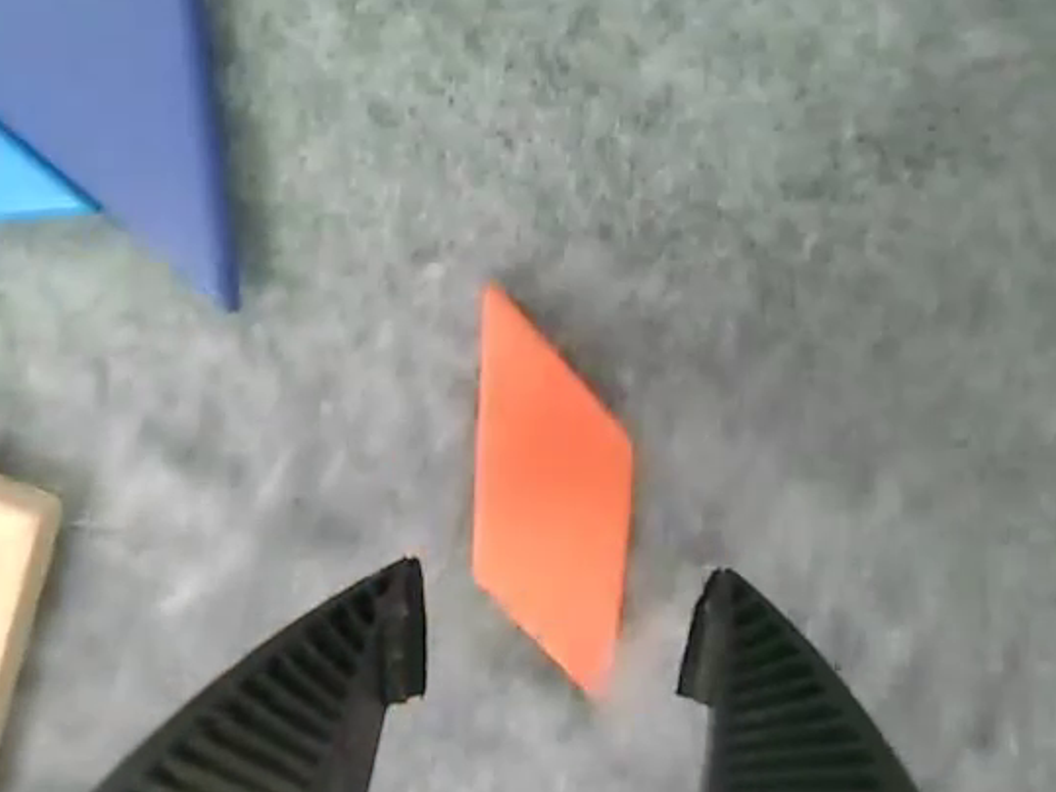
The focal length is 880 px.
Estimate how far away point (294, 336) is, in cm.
14.6
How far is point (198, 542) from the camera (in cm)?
15.5
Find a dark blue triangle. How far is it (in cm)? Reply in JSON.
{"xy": [104, 99], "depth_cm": 12.8}
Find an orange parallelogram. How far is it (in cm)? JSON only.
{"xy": [553, 481], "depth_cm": 14.8}
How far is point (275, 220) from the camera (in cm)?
14.2
